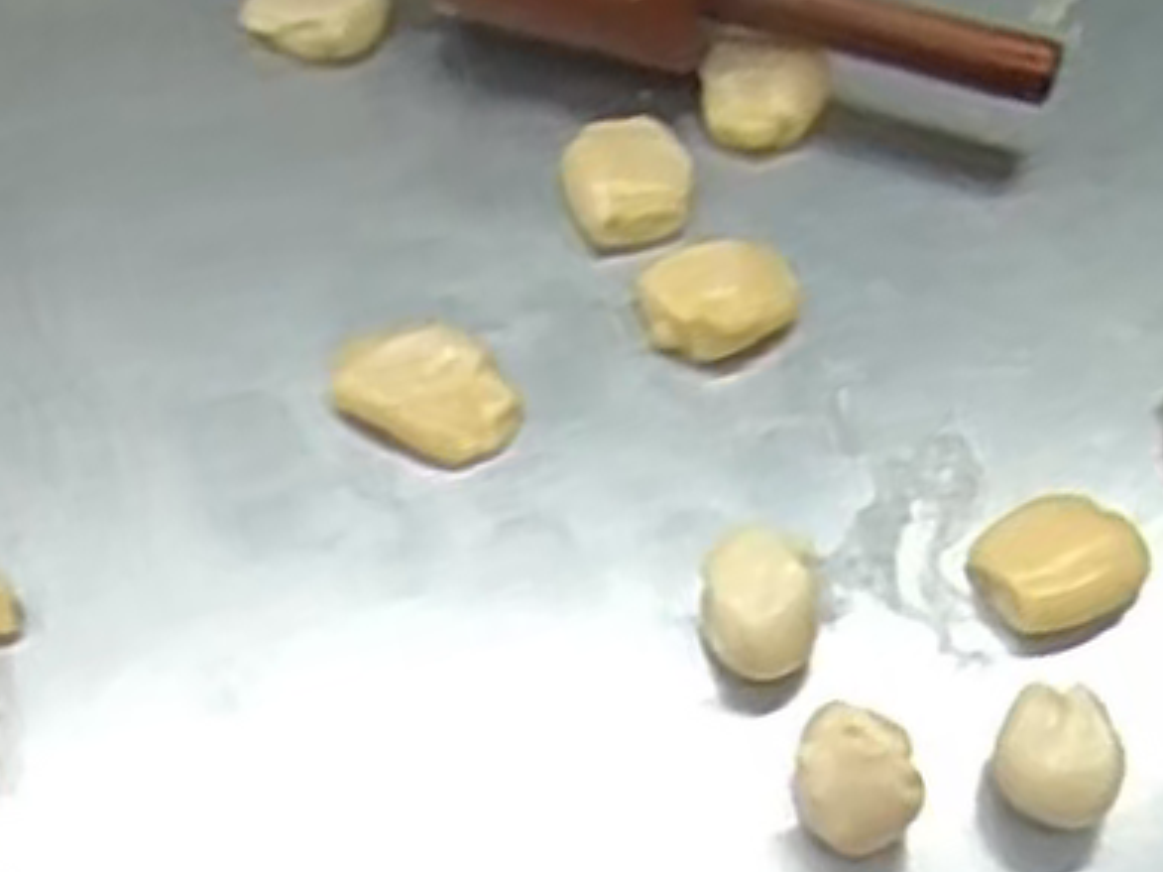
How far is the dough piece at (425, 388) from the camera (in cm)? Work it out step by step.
Opposite edges: (328, 396), (520, 396)
Real size ≈ 5.5 cm
Size in the image = 520 - 328 = 192 px
Focal length ≈ 1910 px
Depth = focal length × real size / size in the image = 1910 × 5.5 / 192 = 54.7 cm
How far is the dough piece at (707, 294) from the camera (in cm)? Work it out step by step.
Opposite edges: (635, 299), (801, 299)
Real size ≈ 4.9 cm
Size in the image = 801 - 635 = 166 px
Depth = focal length × real size / size in the image = 1910 × 4.9 / 166 = 56.4 cm
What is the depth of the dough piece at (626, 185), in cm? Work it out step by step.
Opposite edges: (625, 117), (624, 252)
Real size ≈ 4.1 cm
Size in the image = √((625 - 624)² + (252 - 117)²) = 135 px
Depth = focal length × real size / size in the image = 1910 × 4.1 / 135 = 58.0 cm
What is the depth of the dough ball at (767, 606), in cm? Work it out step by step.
Opposite edges: (759, 528), (759, 684)
Real size ≈ 4.0 cm
Size in the image = 684 - 528 = 156 px
Depth = focal length × real size / size in the image = 1910 × 4.0 / 156 = 49.0 cm
